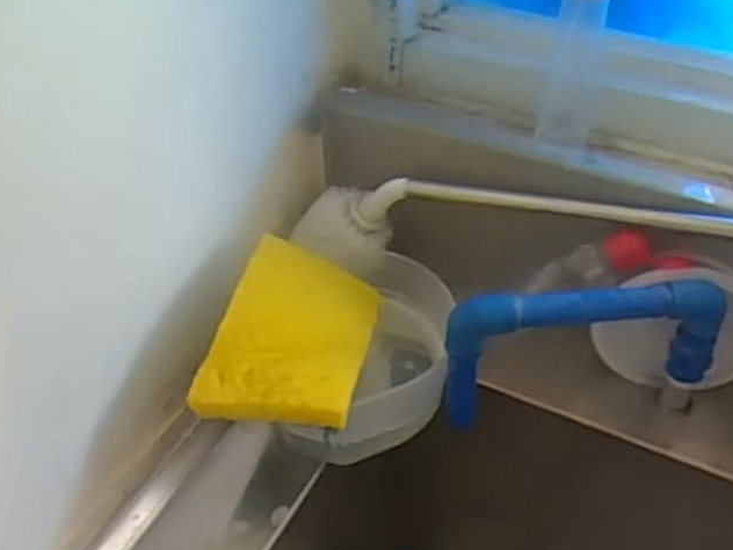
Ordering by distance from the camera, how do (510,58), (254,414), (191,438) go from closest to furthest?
(254,414) < (191,438) < (510,58)

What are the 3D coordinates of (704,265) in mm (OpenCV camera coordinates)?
(226, -7, 548)

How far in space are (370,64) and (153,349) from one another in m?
0.305

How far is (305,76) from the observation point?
2.103 ft

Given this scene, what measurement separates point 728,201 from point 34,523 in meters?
0.473

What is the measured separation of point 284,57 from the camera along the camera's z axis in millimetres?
598

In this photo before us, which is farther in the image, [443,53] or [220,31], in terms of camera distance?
[443,53]

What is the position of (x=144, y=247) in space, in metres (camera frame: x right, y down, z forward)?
(-0.140, -0.017, 0.516)

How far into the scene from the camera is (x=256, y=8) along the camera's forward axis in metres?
0.551

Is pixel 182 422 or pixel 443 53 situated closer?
pixel 182 422

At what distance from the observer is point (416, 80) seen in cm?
68.2

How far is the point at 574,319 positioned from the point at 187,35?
29.9 centimetres

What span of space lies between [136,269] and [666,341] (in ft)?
1.191

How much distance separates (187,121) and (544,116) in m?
0.259

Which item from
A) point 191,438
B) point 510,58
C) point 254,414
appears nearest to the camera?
point 254,414

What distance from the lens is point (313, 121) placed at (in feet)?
2.132

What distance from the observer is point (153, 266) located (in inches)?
20.81

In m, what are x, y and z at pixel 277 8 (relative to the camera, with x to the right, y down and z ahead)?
(-0.062, -0.187, 0.570)

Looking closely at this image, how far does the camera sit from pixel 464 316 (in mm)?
514

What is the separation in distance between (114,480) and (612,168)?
390 mm

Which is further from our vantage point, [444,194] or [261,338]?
[444,194]

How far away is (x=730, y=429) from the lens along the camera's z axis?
0.607m

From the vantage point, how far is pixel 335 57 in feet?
2.253
